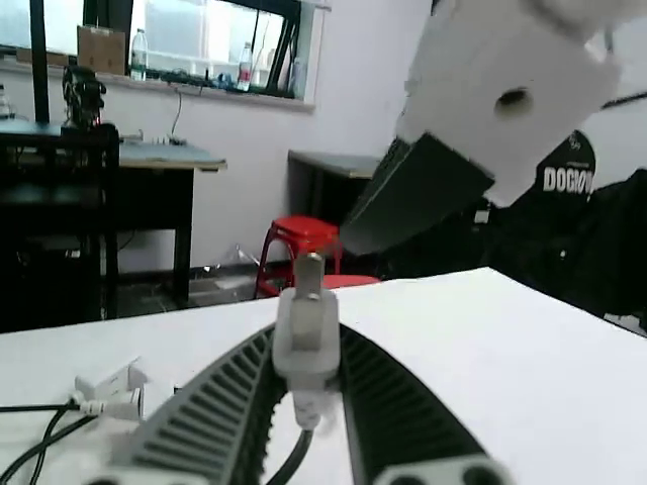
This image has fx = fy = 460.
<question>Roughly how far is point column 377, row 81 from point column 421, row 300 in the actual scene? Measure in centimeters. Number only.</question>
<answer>225.0</answer>
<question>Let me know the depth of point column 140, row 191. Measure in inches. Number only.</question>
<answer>68.5</answer>
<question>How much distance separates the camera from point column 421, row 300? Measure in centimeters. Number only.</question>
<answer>60.7</answer>
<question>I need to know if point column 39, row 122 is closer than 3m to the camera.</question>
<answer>Yes</answer>
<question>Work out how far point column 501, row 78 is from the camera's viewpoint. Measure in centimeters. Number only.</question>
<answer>10.8</answer>
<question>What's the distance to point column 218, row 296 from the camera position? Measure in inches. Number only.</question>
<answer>84.8</answer>
